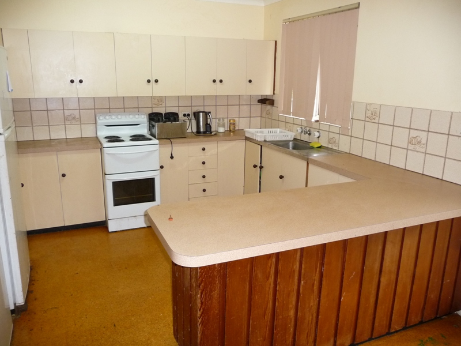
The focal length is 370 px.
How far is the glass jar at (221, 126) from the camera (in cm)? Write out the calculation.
Endpoints: (221, 117), (221, 132)
Actual size ≈ 17.9 cm
Size in the image = 132 - 117 = 15 px
Distance = focal length · actual size / size in the image = 370 · 17.9 / 15 = 441.5 cm
